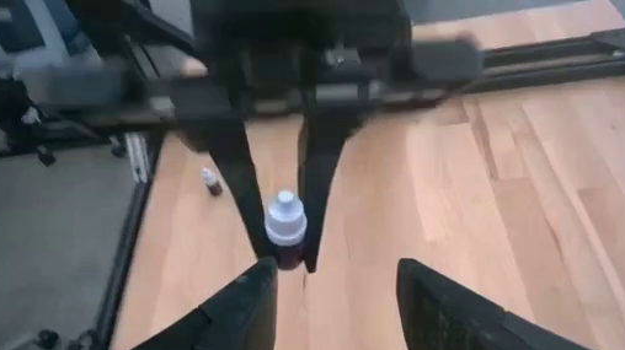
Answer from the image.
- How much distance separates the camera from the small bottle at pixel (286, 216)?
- 0.16 m or so.
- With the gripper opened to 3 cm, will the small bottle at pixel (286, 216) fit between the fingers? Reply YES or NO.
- YES
